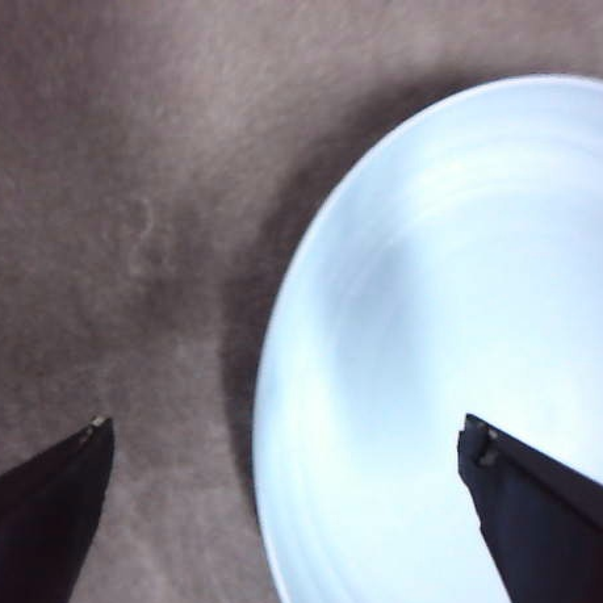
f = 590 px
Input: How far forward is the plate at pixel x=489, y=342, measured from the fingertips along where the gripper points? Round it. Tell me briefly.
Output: Roughly 0.06 m ahead of the tips.
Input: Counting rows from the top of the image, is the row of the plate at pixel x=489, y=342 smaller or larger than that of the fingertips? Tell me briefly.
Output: The row number is smaller for the plate at pixel x=489, y=342.
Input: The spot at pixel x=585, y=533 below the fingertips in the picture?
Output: Yes.
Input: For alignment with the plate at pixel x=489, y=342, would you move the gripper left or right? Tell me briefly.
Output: Right, that's it.
